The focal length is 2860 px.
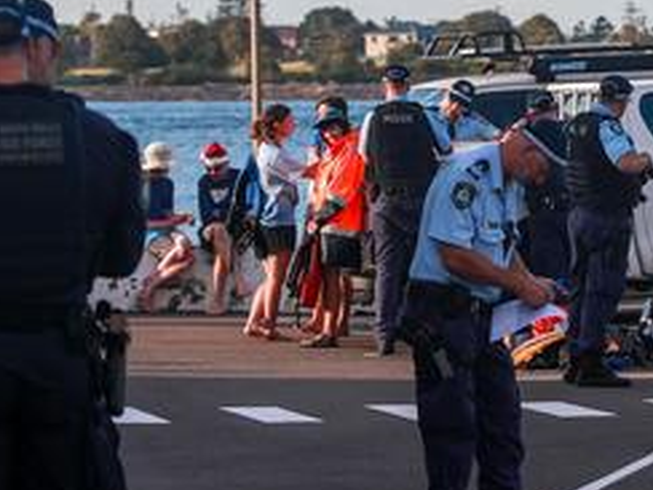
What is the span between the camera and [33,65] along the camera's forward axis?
765 cm

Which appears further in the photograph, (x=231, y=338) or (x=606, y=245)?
(x=231, y=338)

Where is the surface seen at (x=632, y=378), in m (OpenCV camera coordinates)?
(1.99, 0.87, 18.55)

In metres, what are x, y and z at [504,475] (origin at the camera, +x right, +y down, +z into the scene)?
(0.71, 0.93, 11.49)

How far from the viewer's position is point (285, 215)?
21.6 metres

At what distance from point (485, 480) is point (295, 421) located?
4.69m

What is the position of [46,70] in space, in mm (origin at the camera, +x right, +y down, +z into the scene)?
(-751, -468, 7734)

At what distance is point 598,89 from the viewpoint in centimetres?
2056

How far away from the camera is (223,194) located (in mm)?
23705

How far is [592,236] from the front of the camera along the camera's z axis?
17.8 m

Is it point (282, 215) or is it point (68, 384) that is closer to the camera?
point (68, 384)

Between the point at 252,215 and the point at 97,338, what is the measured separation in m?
14.1

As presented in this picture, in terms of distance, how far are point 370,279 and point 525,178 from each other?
1151cm

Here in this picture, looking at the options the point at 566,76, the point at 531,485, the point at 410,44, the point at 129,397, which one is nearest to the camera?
the point at 531,485

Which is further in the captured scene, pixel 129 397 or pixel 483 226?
pixel 129 397

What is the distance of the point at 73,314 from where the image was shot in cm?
744

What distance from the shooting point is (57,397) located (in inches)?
291

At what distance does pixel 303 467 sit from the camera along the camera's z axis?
14155 millimetres

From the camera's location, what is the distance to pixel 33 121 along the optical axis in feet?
24.1

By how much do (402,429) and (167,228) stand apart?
31.3 feet

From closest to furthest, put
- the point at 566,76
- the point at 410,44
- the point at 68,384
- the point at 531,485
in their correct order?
the point at 68,384
the point at 531,485
the point at 566,76
the point at 410,44

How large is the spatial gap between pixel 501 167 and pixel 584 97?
9846 mm

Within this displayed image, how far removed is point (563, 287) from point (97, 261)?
11.5 meters
